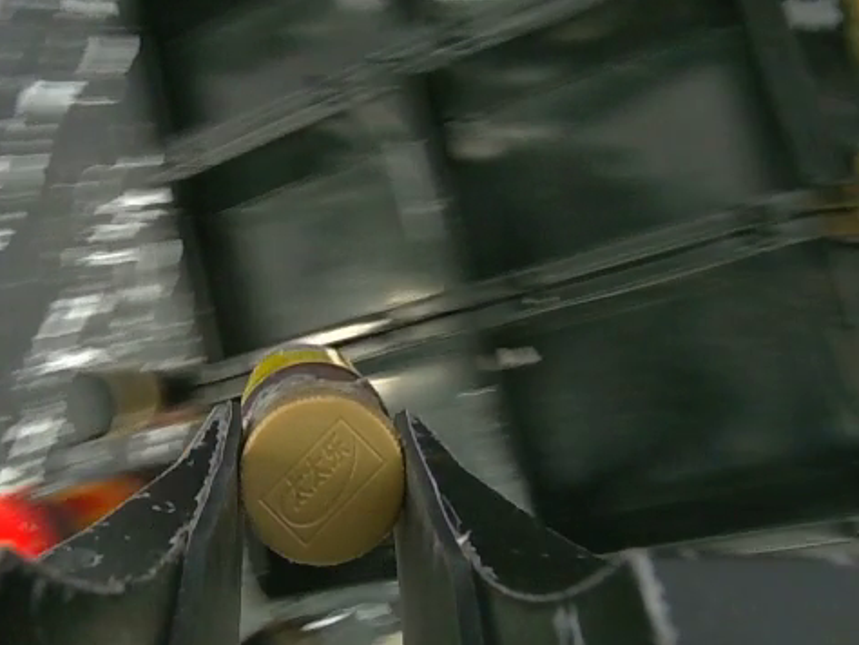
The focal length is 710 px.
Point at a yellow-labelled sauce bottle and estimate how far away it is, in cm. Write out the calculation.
Pixel: (321, 462)
Opposite edges: (243, 454), (401, 454)
Size in pixels = 401 − 243 = 158 px
Actual size ≈ 2.5 cm
Depth = focal length × actual size / size in pixels = 710 × 2.5 / 158 = 11.2 cm
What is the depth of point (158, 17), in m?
0.432
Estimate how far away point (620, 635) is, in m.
0.032
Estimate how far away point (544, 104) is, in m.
0.372
